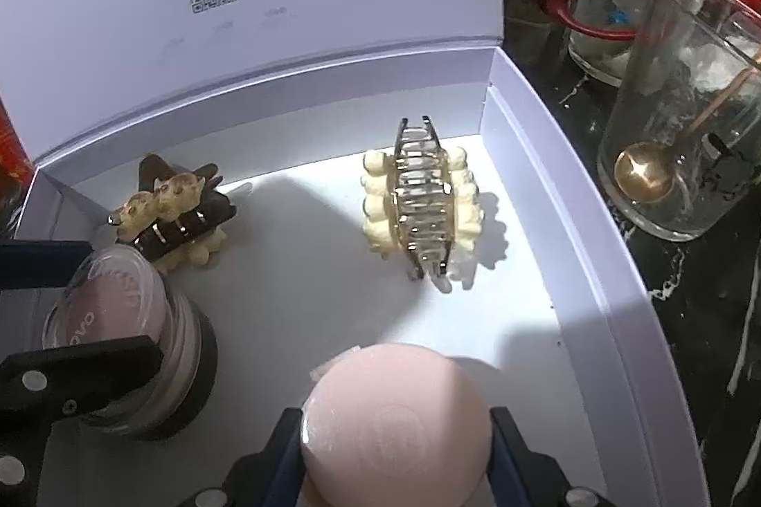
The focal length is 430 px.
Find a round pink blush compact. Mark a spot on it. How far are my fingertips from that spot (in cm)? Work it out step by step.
Where the fingertips would meet: pixel (396, 423), depth ≈ 12.9 cm
Round pink blush compact: pixel (395, 425), depth ≈ 10.4 cm
Ahead = object depth − fingertip depth = 10.4 − 12.9 = -2.5 cm
Right of the fingertips ≈ 0.0 cm
Down from the fingertips ≈ -0.6 cm
Total distance = √(ahead² + right² + down²) = √((-2.5)² + 0.0² + (-0.6)²) = 2.6 cm
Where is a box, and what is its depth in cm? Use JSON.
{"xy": [368, 4], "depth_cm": 13.4}
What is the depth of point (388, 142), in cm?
19.7
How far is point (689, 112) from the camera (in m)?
0.117
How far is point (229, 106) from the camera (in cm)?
15.6
